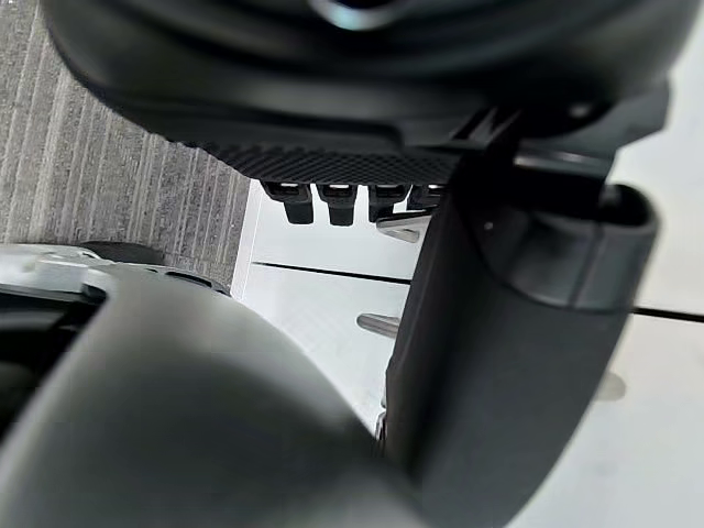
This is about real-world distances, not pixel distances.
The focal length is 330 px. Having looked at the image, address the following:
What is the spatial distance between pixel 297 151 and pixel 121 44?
32 mm

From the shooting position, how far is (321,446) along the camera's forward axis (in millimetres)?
68

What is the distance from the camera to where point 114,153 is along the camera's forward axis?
487 millimetres

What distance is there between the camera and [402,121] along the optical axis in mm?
48

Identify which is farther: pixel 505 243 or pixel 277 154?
pixel 277 154

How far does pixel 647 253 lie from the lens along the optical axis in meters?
0.04

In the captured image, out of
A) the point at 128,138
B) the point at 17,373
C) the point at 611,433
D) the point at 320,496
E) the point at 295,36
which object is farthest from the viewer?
the point at 128,138

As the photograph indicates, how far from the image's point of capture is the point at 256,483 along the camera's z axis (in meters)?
0.06

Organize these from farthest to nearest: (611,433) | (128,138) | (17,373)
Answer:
(128,138) > (611,433) > (17,373)

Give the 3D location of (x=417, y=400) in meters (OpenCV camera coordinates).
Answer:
(0.008, 0.021, 0.058)

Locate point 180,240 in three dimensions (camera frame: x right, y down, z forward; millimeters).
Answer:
(-321, -69, 551)

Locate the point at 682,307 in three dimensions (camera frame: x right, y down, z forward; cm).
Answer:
(10.2, 0.9, 10.7)

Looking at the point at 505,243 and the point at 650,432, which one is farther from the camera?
the point at 650,432

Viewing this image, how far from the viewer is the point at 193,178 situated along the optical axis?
0.55 meters

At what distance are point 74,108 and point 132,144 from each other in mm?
81

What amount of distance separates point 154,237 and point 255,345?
1.797ft

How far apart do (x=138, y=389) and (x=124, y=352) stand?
0.02 m

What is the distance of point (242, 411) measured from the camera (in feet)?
0.22

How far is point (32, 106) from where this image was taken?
1.414 feet

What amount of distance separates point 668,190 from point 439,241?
0.11m

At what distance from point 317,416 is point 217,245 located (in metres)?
0.58

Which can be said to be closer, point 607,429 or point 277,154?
point 277,154

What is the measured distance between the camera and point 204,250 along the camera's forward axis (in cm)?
57.2
